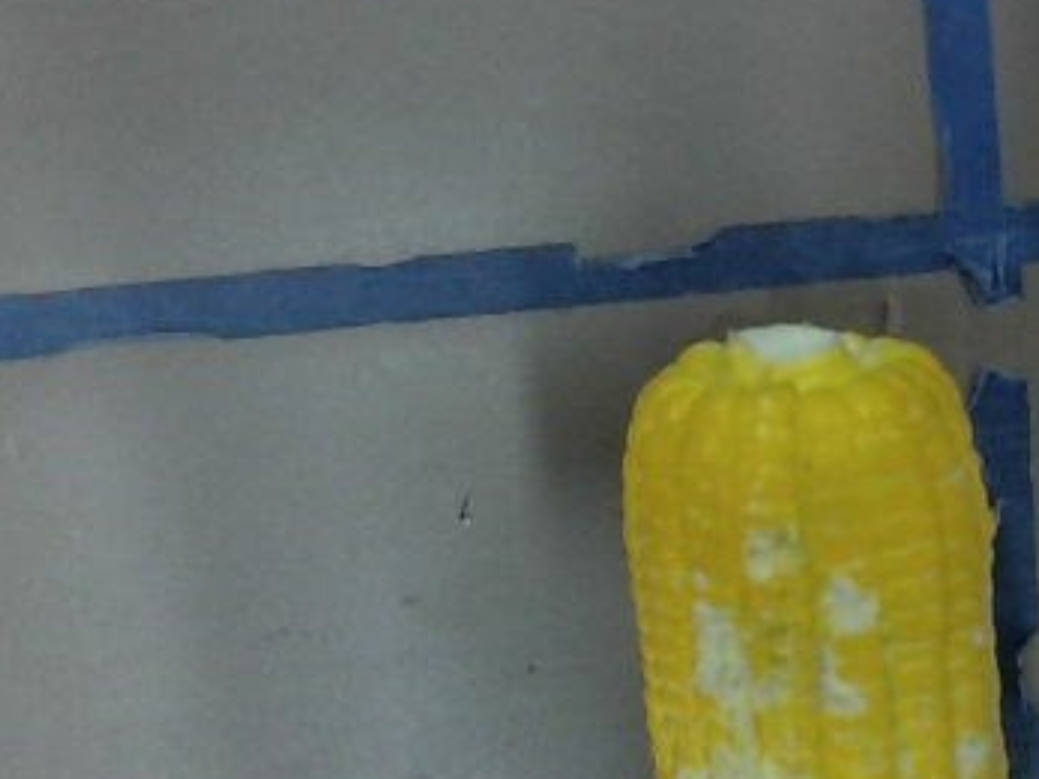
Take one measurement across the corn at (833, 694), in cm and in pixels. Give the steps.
Actual span ≈ 4.7 cm
Edge pixels: (648, 705), (998, 685)
Span in the image = √((998 − 648)² + (705 − 685)²) = 351 px
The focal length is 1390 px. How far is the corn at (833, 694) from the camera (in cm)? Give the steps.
Distance = focal length × actual span / span in the image = 1390 × 4.7 / 351 = 18.6 cm
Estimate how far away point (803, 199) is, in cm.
21.1
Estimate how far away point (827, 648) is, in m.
0.170
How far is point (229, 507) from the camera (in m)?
0.220
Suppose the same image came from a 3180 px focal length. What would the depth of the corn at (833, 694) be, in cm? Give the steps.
Distance = focal length × actual span / span in the image = 3180 × 4.7 / 351 = 42.6 cm
